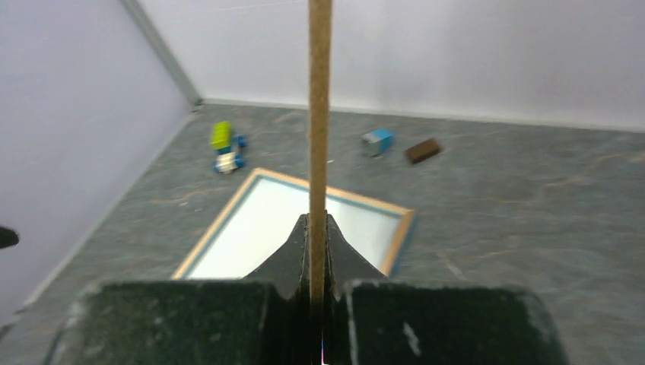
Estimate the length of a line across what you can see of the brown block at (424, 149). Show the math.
True span ~ 5.9 cm
Edge pixels: (408, 158), (437, 144)
Span in the image = sqrt((437 - 408)**2 + (158 - 144)**2) = 32 px
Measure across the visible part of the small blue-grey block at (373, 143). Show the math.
True span ~ 5.9 cm
Edge pixels: (363, 148), (392, 136)
Span in the image = sqrt((392 - 363)**2 + (148 - 136)**2) = 31 px
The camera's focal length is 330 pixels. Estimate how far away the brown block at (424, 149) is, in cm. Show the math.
Depth = focal length * true span / span in the image = 330 * 5.9 / 32 = 60.8 cm
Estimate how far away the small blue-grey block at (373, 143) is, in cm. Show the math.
Depth = focal length * true span / span in the image = 330 * 5.9 / 31 = 62.8 cm
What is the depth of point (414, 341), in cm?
3.1
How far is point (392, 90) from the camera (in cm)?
68.6
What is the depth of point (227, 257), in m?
0.580
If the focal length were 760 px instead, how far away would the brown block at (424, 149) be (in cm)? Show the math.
Depth = focal length * true span / span in the image = 760 * 5.9 / 32 = 140.1 cm
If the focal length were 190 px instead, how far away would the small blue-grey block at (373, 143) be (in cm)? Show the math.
Depth = focal length * true span / span in the image = 190 * 5.9 / 31 = 36.2 cm
